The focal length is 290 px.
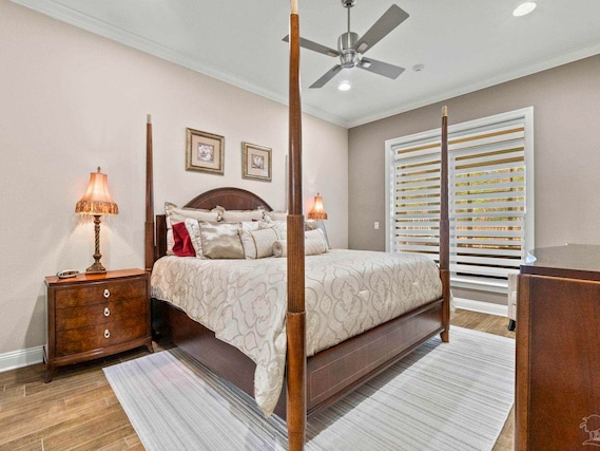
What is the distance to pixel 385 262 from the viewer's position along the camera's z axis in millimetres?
2213

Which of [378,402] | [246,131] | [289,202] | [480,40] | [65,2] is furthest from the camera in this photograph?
[246,131]

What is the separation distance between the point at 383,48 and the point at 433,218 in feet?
7.79

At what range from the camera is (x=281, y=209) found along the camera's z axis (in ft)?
13.7

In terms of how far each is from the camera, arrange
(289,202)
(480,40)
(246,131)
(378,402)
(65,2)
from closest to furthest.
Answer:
1. (289,202)
2. (378,402)
3. (65,2)
4. (480,40)
5. (246,131)

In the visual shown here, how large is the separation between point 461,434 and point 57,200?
130 inches

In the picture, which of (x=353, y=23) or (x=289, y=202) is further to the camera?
(x=353, y=23)

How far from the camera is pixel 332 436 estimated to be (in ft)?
5.06

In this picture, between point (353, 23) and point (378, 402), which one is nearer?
point (378, 402)

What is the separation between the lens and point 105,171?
272 centimetres

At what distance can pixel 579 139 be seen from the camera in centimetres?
305

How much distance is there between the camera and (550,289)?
81 centimetres

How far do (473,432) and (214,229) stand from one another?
2322mm

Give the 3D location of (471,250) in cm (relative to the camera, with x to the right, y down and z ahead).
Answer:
(227, 33, 385)

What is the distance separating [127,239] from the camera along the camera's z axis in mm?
2837

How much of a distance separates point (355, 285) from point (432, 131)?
10.7ft

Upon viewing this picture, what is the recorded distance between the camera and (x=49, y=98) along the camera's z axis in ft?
7.98

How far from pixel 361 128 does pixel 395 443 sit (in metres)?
4.60

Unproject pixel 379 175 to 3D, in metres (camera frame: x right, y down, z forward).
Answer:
(1.31, -0.82, 4.82)

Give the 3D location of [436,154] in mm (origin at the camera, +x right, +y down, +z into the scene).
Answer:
(1959, -1018, 4188)

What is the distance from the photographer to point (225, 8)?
8.08 ft

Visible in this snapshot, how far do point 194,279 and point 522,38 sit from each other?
12.4 feet

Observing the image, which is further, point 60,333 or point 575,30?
point 575,30
